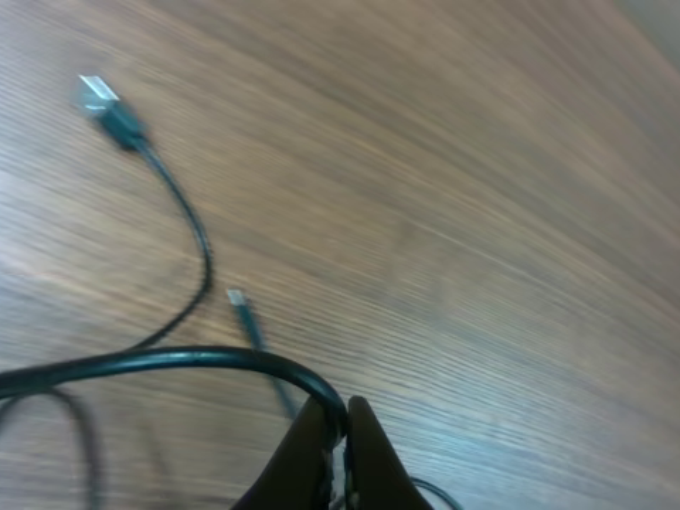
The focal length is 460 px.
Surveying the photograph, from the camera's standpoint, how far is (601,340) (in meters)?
0.335

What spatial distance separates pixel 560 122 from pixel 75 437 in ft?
1.172

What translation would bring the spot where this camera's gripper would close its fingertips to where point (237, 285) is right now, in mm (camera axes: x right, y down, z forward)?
(-46, -20, 114)

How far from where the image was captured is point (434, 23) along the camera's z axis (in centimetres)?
29.1

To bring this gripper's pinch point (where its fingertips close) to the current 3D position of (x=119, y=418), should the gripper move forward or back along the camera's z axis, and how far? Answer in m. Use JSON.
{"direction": "forward", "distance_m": 0.085}

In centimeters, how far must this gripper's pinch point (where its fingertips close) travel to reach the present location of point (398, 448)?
16.4

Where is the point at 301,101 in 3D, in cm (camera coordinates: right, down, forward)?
(-2.0, -7.9, 23.7)

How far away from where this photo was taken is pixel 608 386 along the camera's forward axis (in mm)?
334

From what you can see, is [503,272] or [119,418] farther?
[503,272]

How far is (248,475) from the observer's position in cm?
20.2

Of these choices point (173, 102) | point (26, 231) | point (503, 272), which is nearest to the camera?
point (26, 231)

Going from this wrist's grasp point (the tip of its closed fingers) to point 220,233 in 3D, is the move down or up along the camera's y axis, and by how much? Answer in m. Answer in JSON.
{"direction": "up", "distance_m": 0.044}

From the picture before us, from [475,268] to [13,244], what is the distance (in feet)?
0.766

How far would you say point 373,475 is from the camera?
0.062 m

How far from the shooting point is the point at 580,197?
1.127 ft

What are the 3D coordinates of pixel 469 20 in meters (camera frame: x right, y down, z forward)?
(0.087, -0.158, 0.308)

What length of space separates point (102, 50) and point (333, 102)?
0.363ft

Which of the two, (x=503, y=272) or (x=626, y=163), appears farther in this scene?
(x=626, y=163)

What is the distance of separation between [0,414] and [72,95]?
0.408ft

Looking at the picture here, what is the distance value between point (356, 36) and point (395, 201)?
0.317 ft

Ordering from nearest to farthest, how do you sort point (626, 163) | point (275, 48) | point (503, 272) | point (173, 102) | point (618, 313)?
point (173, 102) → point (275, 48) → point (503, 272) → point (618, 313) → point (626, 163)

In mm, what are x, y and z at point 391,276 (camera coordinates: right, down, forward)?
(28, 12, 251)

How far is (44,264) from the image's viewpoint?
17.4cm

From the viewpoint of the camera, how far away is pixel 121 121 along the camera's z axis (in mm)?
193

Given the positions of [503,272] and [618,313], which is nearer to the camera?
[503,272]

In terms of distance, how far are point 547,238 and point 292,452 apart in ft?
0.973

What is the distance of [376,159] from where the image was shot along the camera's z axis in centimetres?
25.6
